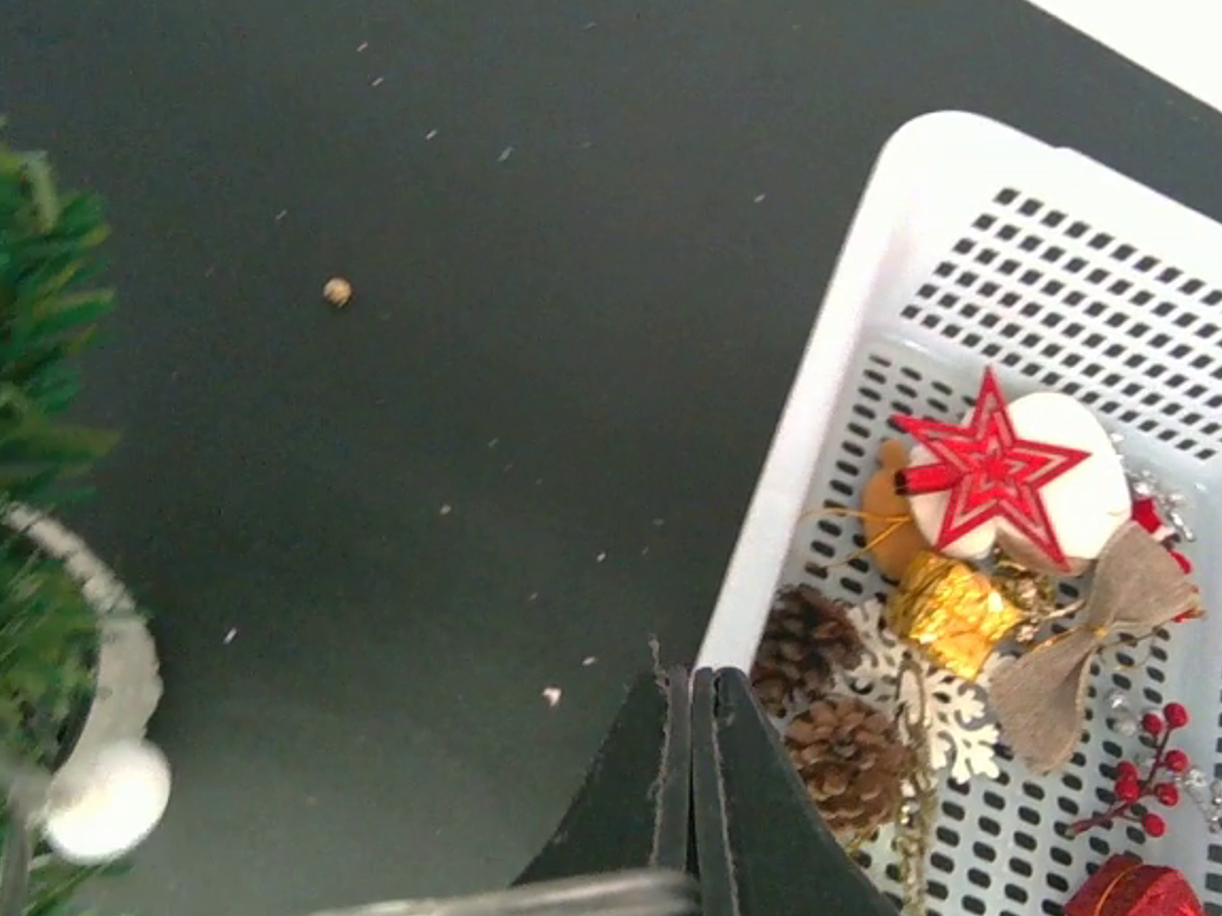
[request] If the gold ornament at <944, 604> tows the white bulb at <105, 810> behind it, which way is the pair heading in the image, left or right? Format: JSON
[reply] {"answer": "right"}
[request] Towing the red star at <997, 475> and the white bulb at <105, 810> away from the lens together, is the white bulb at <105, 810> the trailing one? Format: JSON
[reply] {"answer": "yes"}
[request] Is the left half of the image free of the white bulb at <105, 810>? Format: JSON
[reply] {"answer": "no"}
